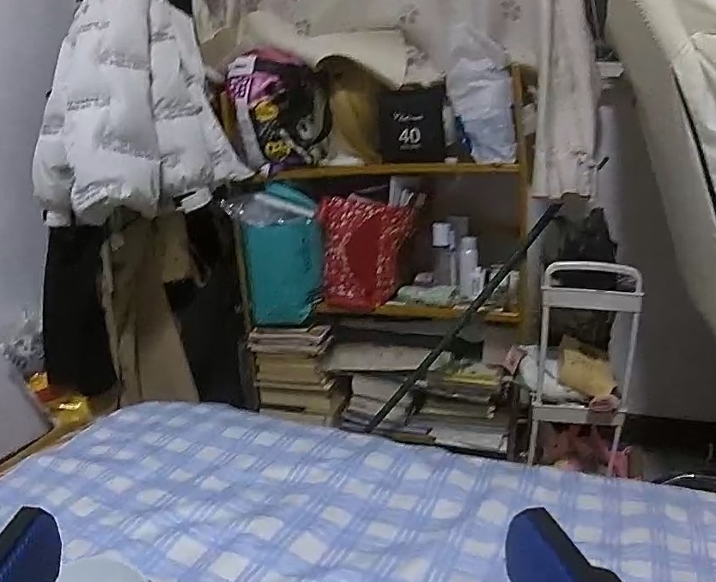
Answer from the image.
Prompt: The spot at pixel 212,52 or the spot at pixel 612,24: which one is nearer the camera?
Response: spot at pixel 612,24

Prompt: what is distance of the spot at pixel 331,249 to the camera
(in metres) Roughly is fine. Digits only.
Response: 1.2

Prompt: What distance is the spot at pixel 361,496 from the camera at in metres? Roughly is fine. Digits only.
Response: 0.5

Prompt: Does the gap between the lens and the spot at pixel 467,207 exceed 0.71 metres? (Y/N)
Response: Y

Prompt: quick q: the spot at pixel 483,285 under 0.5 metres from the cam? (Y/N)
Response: N

